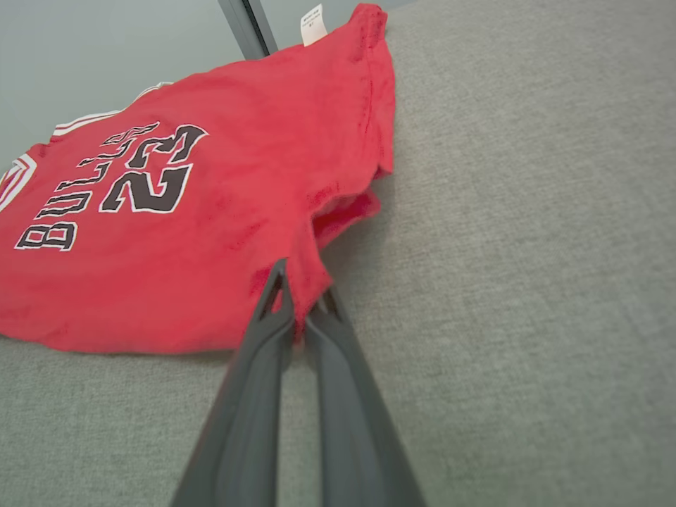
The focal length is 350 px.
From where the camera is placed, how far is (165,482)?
123 mm

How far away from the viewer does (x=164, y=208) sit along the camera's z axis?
0.203 m

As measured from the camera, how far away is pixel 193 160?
0.723 ft

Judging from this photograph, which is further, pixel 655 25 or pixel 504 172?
pixel 655 25

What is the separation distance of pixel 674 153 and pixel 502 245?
0.278 ft

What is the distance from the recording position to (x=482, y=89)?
0.668 feet

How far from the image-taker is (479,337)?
5.03 inches

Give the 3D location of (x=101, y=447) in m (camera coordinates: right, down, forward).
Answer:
(-0.101, 0.084, 0.135)

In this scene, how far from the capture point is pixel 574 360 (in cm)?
11.8

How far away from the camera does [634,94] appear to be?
0.175 m

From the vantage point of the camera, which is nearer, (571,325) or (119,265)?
(571,325)

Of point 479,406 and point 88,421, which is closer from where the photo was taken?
point 479,406

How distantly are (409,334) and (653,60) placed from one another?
199 mm

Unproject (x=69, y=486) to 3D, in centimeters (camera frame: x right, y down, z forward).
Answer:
(-11.3, 9.9, 13.0)

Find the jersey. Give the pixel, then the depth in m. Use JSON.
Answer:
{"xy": [151, 212], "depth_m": 0.205}

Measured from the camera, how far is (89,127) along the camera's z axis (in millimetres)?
354

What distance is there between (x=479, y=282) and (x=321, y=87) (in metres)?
0.176

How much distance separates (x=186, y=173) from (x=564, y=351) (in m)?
0.217
